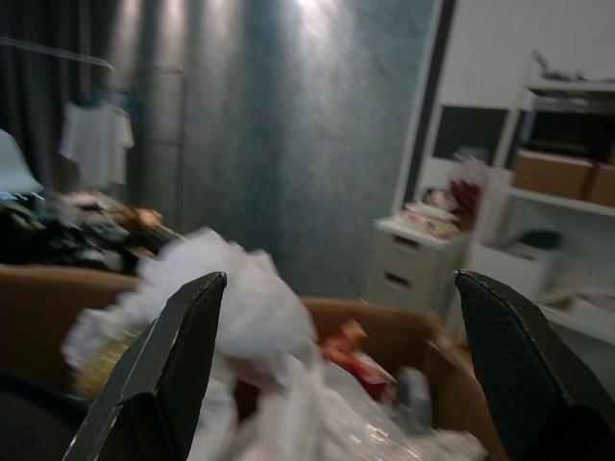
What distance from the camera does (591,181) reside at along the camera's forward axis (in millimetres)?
1127

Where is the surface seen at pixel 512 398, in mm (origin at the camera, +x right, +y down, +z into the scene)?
(43, 36, 81)

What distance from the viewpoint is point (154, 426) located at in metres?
0.070

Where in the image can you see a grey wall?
[289, 126]

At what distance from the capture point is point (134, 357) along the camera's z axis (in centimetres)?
7.3

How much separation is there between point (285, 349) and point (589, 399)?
0.741ft

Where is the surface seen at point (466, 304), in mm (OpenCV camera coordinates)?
(43, 21, 105)

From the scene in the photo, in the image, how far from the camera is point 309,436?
22.0cm

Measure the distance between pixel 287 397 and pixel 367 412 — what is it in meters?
0.075

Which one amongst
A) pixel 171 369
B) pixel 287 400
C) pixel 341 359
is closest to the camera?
pixel 171 369

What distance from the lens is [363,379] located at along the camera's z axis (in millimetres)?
343

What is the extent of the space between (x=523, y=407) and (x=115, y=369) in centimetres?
8.0

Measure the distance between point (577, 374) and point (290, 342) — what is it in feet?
0.738

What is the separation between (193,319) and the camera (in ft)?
0.281

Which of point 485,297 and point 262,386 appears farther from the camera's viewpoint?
point 262,386

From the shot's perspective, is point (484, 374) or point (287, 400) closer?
point (484, 374)

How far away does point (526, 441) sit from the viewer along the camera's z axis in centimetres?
7.6

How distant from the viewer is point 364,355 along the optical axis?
14.67 inches
